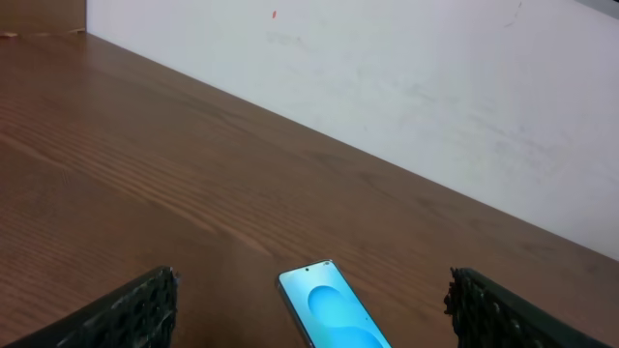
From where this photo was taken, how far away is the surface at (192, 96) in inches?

21.6

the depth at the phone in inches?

11.1

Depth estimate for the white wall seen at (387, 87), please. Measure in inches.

22.3

